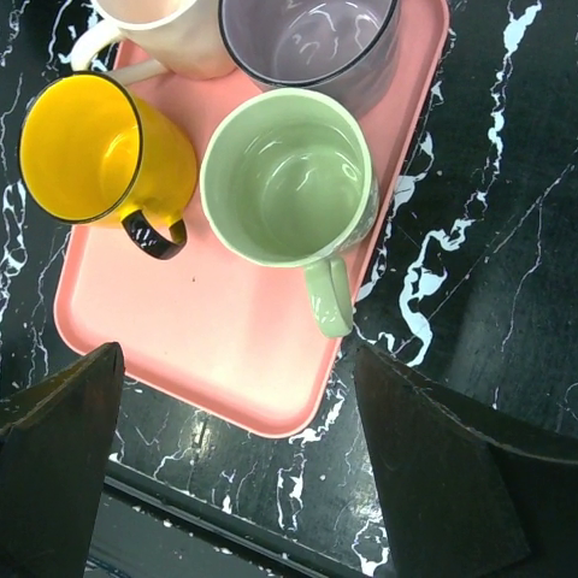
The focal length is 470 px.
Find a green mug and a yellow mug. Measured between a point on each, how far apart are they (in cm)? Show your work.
Green mug: at (288, 180), depth ~ 31.4 cm
Yellow mug: at (106, 161), depth ~ 34.8 cm
Difference in the image plane ~ 13.3 cm
Depth difference = 34.8 - 31.4 = 3.4 cm
Distance = sqrt(difference in the image plane**2 + depth difference**2) = sqrt(13.3**2 + 3.4**2) = 13.7 cm
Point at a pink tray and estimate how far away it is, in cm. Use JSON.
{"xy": [216, 330], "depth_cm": 34.1}
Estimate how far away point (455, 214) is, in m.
0.288
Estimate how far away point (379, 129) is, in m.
0.298
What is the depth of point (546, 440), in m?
0.077
